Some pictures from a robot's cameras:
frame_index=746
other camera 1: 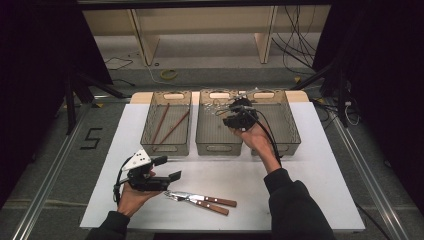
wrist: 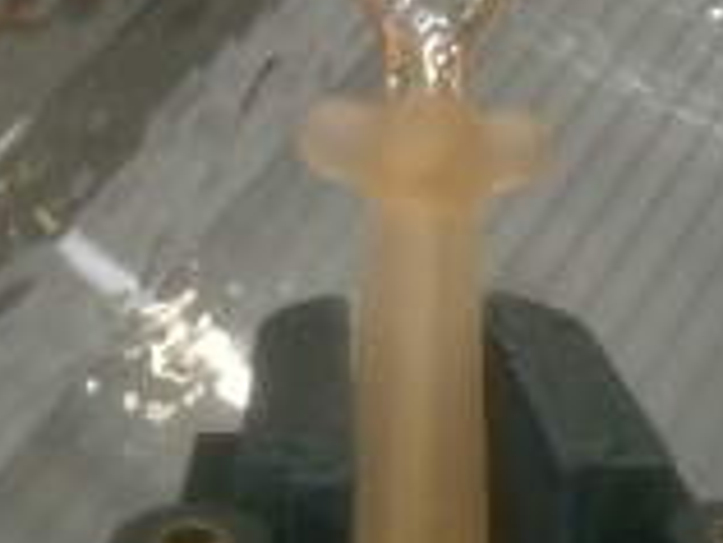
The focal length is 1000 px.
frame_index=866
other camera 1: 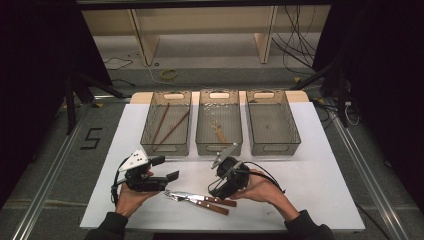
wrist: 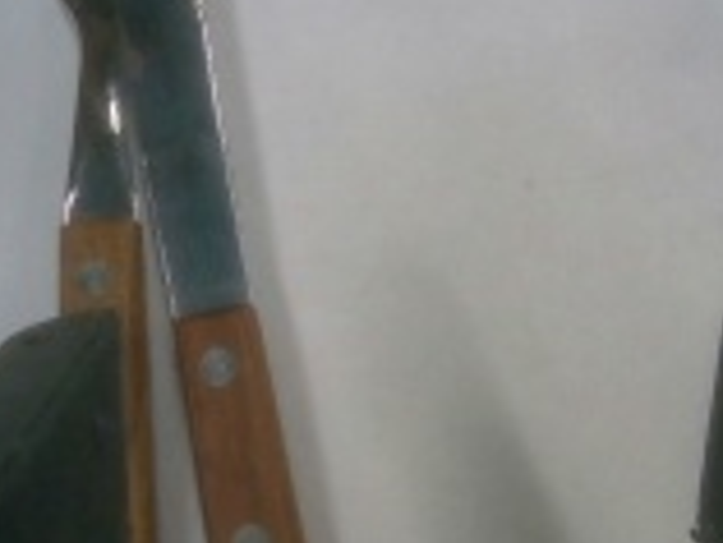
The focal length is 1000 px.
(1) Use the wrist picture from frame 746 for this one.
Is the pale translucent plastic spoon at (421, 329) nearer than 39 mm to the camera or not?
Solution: no
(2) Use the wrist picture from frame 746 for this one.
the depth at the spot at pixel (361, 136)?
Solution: 93 mm
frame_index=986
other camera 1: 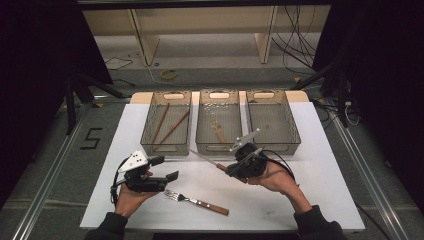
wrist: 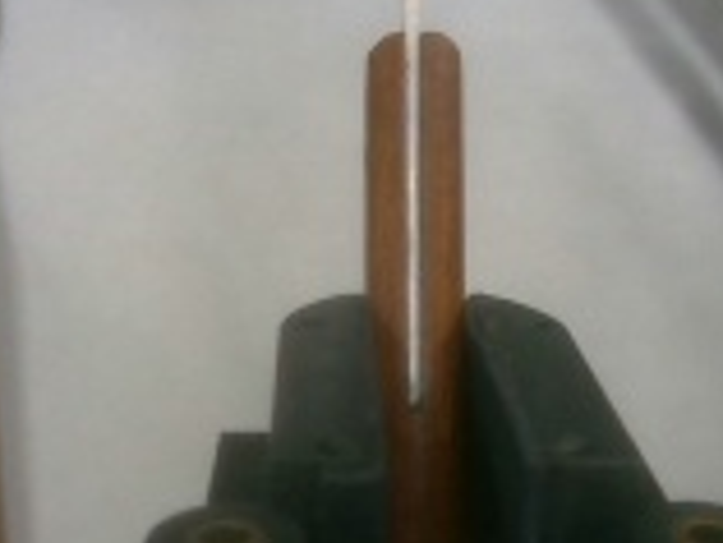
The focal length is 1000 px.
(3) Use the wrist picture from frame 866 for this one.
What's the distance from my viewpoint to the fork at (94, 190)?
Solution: 164 mm
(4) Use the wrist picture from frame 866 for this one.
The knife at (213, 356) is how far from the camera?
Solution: 154 mm
